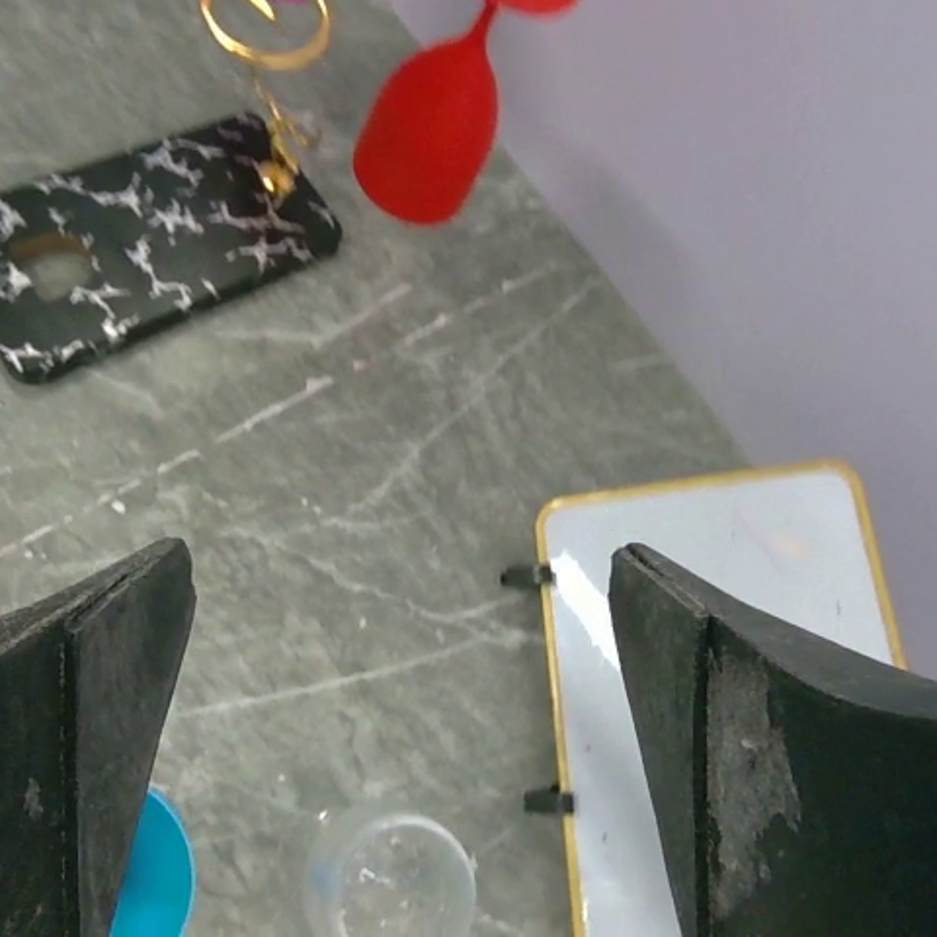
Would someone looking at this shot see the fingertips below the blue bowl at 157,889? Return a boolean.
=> false
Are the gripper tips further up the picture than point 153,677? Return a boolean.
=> true
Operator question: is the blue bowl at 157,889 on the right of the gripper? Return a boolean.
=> false
